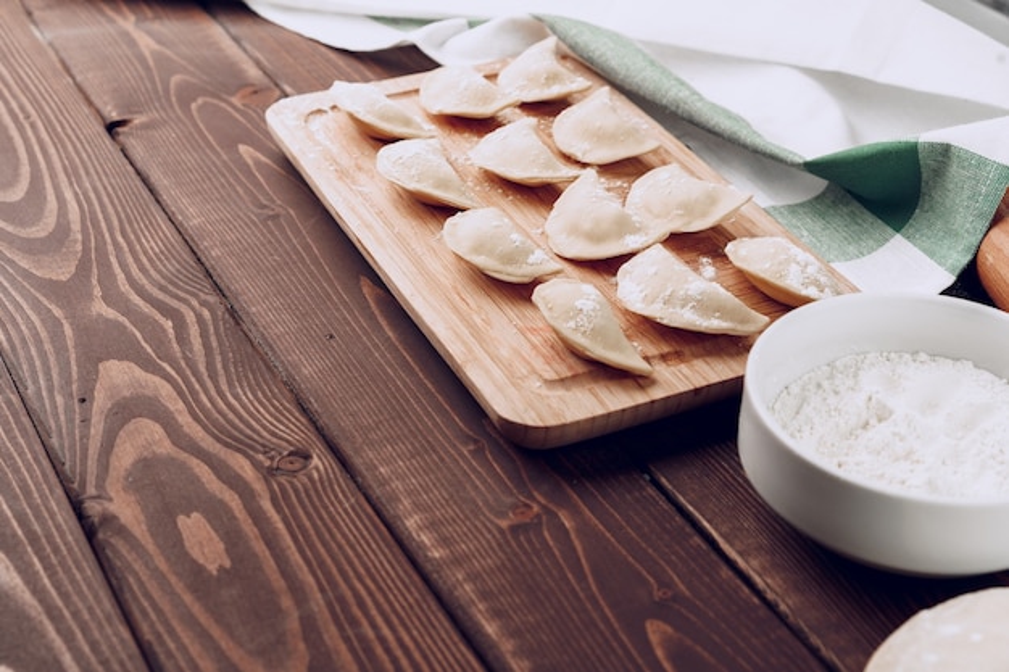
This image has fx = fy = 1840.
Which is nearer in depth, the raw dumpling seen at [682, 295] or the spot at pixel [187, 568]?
The spot at pixel [187, 568] is closer.

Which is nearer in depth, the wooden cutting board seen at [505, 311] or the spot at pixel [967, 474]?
The spot at pixel [967, 474] is closer.

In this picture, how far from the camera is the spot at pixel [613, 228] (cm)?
Around 100.3 cm.

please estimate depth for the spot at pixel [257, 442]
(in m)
Approximately 0.884 m.

